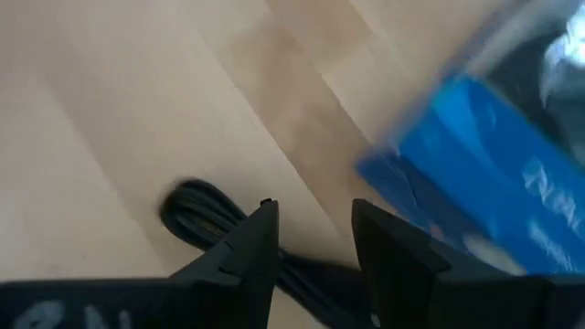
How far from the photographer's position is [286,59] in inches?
7.29

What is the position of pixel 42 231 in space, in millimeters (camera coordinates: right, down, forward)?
(-138, 37, 162)

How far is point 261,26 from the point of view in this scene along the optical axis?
0.613 feet

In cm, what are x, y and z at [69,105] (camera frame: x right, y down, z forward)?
(-13.1, -3.5, 17.2)

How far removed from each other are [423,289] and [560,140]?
0.449 ft

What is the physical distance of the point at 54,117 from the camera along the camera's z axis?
17.1 centimetres

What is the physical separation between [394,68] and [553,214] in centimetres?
11.5

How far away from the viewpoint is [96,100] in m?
0.174

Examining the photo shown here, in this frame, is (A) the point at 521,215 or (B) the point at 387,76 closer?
(A) the point at 521,215

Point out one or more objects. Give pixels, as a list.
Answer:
- black USB-C cable (196, 217)

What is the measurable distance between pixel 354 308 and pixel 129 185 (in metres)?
0.142

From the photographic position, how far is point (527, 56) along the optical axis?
0.153 meters

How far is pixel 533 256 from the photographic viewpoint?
11.7 cm

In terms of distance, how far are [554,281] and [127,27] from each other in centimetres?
22.0

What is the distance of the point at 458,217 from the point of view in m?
0.124

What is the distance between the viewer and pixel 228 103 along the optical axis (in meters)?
0.179

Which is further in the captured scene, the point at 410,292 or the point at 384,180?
the point at 384,180

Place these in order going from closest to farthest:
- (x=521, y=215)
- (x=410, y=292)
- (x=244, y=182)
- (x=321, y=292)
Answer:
(x=410, y=292), (x=521, y=215), (x=321, y=292), (x=244, y=182)
